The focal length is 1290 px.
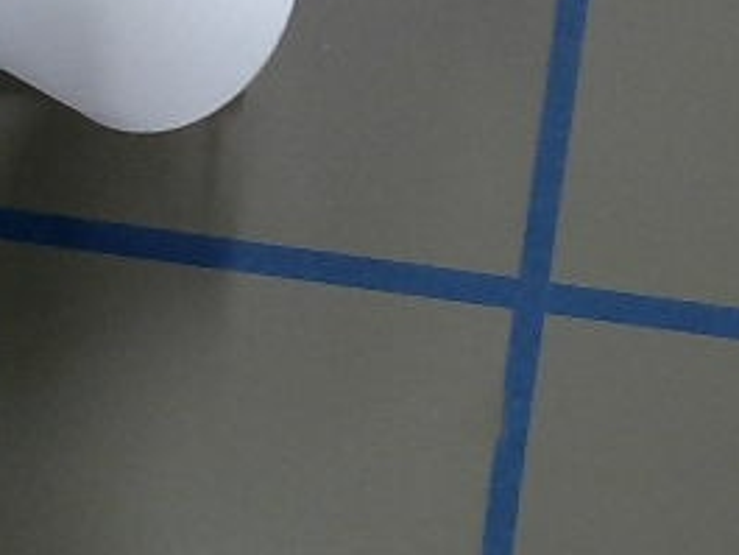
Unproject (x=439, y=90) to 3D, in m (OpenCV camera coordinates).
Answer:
(0.021, -0.058, 0.404)

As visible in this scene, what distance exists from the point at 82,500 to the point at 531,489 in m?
0.138

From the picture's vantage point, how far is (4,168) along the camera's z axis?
0.386 meters

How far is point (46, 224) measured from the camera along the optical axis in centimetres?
38.7

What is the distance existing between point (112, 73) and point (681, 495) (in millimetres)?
235

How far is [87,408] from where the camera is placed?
0.388 metres

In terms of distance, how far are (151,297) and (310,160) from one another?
0.065 m

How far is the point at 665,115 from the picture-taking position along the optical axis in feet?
1.357

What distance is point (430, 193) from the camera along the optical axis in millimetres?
403

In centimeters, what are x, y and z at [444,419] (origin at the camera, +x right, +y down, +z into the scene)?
(2.3, 4.4, 40.3)

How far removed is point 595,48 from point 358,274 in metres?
0.103

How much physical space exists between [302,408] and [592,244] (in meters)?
0.104

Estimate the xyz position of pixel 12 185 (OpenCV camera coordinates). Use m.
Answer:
(-0.109, -0.028, 0.386)

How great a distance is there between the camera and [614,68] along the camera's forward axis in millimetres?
412

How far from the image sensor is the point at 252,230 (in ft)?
1.299

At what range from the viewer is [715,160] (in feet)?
1.363

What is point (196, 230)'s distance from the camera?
0.394m

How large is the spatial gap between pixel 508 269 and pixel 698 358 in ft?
0.214

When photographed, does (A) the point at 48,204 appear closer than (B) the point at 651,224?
Yes
